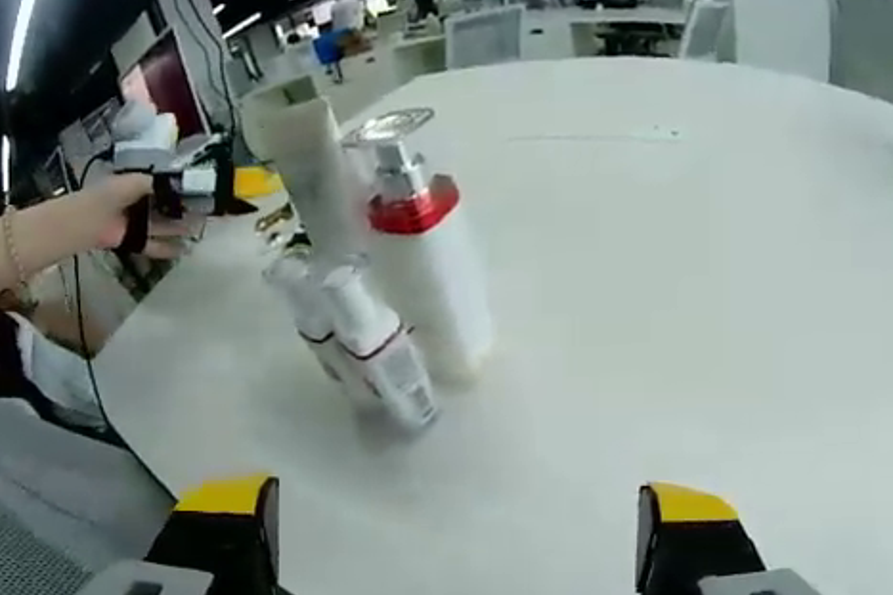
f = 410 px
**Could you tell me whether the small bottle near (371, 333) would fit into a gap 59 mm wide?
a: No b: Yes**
b

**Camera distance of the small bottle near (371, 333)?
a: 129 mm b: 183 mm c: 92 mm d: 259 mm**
b

